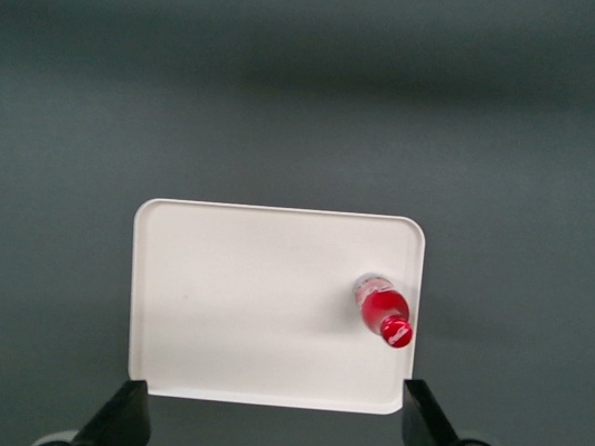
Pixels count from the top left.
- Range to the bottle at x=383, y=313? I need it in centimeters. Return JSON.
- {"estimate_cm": 42.9}
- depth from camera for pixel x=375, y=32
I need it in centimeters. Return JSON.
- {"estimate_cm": 55.4}
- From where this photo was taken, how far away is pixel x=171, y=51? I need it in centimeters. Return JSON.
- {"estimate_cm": 56.0}
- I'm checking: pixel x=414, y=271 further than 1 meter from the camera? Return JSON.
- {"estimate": false}
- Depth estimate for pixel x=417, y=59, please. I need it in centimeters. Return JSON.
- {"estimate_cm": 55.5}
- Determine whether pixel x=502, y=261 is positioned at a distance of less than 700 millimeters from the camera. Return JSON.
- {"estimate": true}
